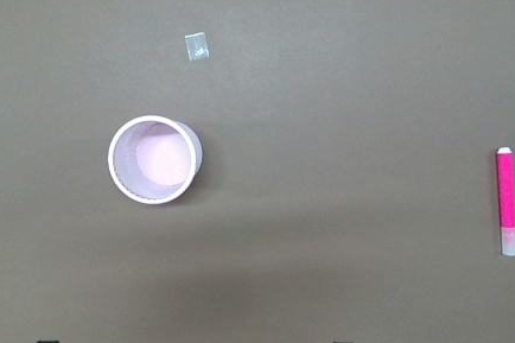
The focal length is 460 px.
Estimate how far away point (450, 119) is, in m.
0.540
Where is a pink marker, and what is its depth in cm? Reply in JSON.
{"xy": [506, 189], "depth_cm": 54.4}
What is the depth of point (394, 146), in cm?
54.6
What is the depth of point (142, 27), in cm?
53.4
